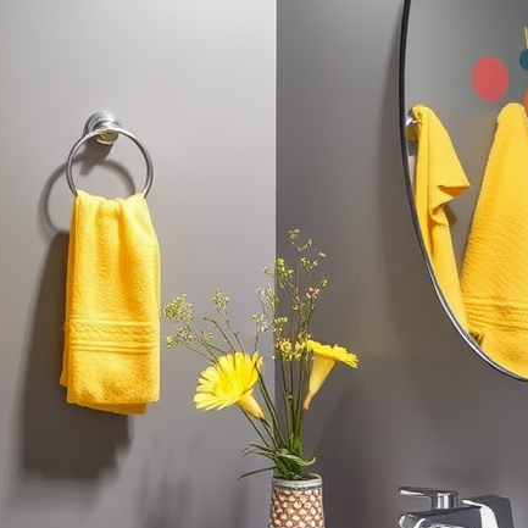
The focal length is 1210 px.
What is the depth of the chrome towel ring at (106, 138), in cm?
218.0
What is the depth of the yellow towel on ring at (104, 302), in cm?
213.5
